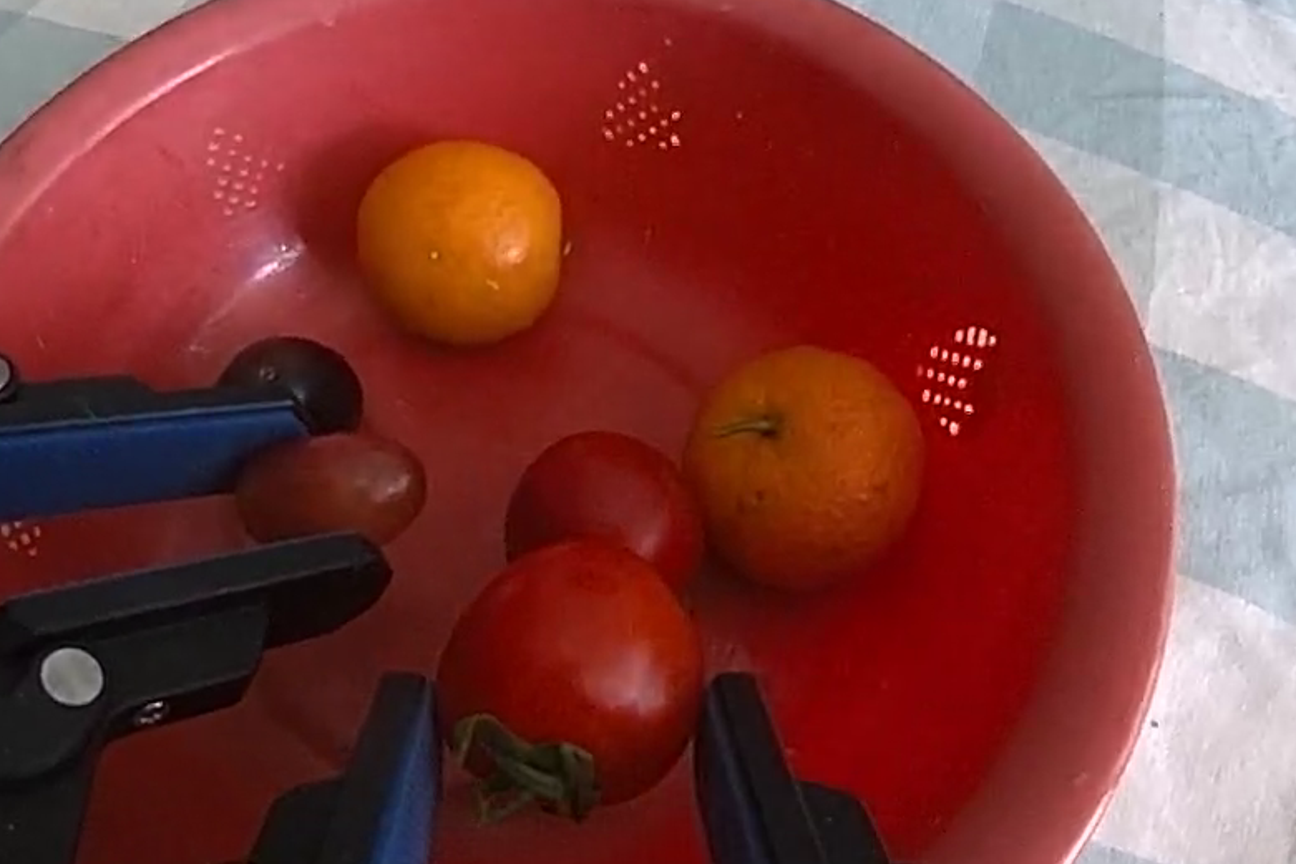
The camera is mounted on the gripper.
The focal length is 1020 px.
[request] Give me the width of the red tomato located at 573,669, please. Give it in millimetres.
[reply] The red tomato located at 573,669: about 32 mm.
[request] I'd like to know the width of the big bumpy orange located at 453,219. Give it in millimetres.
[reply] Approximately 37 mm.
[request] depth from camera for the red tomato located at 573,669
Give it in millimetres.
[reply] 111 mm.
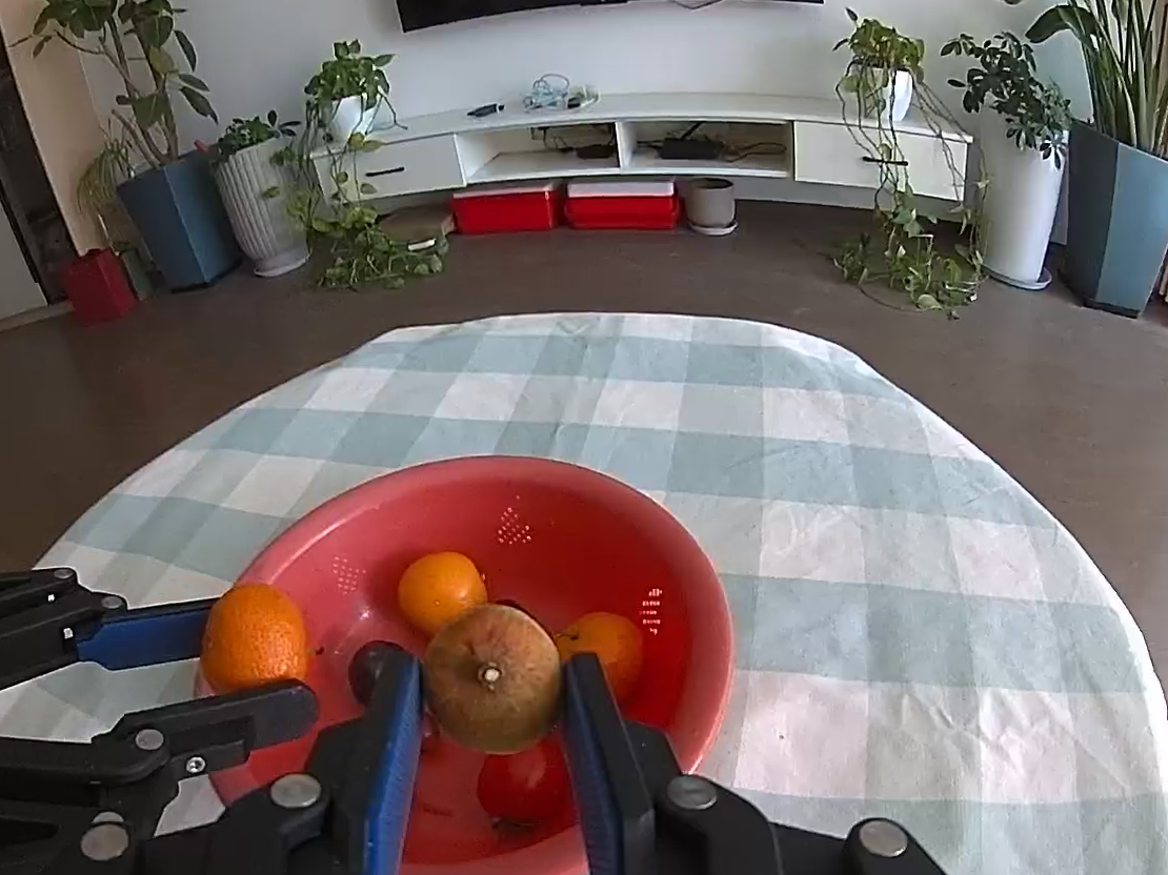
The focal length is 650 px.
[request] Give me the width of the brownish-green fruit located at 488,668, please. Give it in millimetres.
[reply] The brownish-green fruit located at 488,668: about 24 mm.
[request] depth from camera for the red colander bowl located at 559,540
Give it in millimetres.
[reply] 286 mm.
